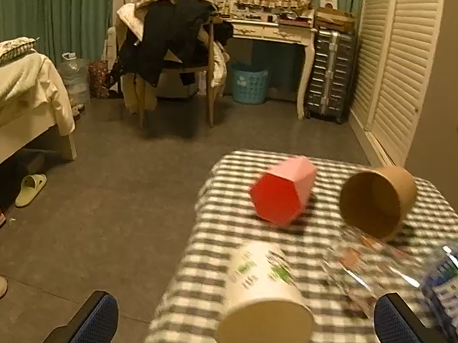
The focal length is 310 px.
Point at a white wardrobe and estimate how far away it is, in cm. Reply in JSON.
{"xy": [413, 26], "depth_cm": 119.2}
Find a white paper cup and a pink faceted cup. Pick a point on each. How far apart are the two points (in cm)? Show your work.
White paper cup: pixel (264, 309), depth ~ 19.1 cm
Pink faceted cup: pixel (284, 188), depth ~ 34.2 cm
Offset across the image ~ 9.1 cm
Depth offset = 34.2 - 19.1 = 15.1 cm
Straight-line distance = sqrt(offset across the image**2 + depth offset**2) = sqrt(9.1**2 + 15.1**2) = 17.6 cm
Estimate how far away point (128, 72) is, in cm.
161.7
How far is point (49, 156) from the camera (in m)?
1.487
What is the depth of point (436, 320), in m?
0.242
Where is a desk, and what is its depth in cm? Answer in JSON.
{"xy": [276, 32], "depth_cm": 193.5}
